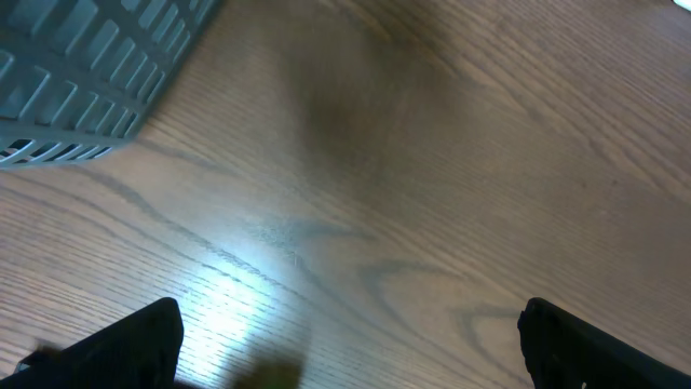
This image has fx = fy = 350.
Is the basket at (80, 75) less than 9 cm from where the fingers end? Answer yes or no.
no
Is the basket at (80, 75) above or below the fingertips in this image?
above
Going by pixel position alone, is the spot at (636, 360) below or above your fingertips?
below
